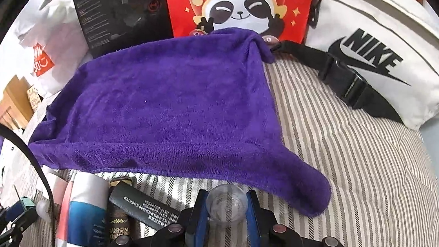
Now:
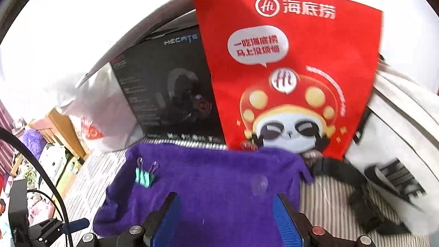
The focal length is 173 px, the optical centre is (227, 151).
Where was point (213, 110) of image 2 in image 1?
[163, 6]
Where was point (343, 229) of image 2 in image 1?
[323, 100]
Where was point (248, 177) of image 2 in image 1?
[199, 59]
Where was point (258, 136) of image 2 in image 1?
[207, 19]
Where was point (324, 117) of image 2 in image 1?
out of view
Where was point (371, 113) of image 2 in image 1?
out of view
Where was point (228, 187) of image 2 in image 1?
[177, 69]
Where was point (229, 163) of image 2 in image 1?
[177, 50]
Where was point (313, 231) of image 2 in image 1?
on the gripper
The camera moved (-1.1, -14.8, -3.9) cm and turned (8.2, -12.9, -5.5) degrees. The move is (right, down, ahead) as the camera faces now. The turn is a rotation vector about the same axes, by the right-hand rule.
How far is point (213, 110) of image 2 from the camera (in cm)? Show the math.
Match in image 1: (163, 6)
Lens distortion: too large to triangulate
Estimated depth: about 29.3 cm
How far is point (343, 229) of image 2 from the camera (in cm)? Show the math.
Match in image 1: (323, 100)
Lens distortion: too large to triangulate
Estimated depth: about 20.5 cm
